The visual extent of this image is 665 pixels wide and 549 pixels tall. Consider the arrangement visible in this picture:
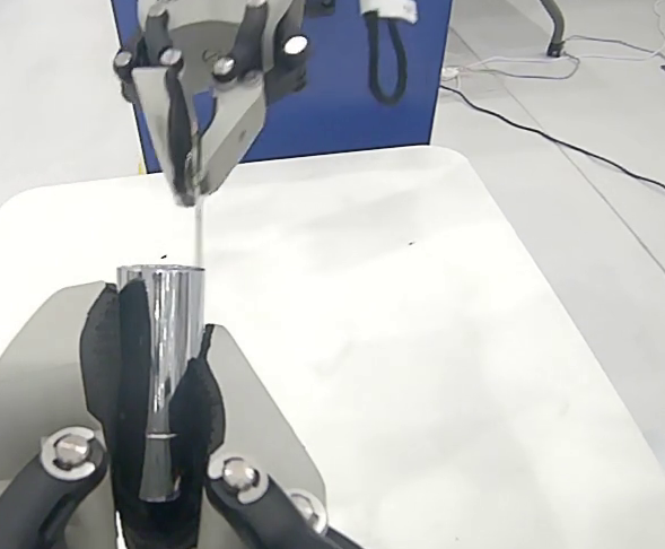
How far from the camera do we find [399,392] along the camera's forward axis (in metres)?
0.45

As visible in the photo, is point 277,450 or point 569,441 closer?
point 277,450

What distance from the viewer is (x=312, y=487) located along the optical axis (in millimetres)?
89

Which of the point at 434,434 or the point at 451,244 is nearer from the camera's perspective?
the point at 434,434

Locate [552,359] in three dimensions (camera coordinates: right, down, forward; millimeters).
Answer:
(168, 68, 482)

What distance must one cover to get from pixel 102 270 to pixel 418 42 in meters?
0.48

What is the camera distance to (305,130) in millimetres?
782

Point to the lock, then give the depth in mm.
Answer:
(164, 320), 106 mm

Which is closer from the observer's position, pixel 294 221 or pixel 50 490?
pixel 50 490

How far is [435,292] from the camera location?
0.54 m

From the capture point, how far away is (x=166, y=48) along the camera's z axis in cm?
23.4

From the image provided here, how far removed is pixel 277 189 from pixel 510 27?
2607 millimetres

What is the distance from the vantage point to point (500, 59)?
263.8cm

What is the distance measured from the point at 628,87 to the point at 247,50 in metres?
2.49

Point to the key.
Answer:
(199, 233)

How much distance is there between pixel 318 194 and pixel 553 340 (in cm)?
29.7

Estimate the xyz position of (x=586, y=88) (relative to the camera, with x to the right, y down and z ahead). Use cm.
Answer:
(90.8, -67.5, 239.1)

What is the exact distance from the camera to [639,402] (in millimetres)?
1247

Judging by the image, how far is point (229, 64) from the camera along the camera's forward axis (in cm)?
22.7
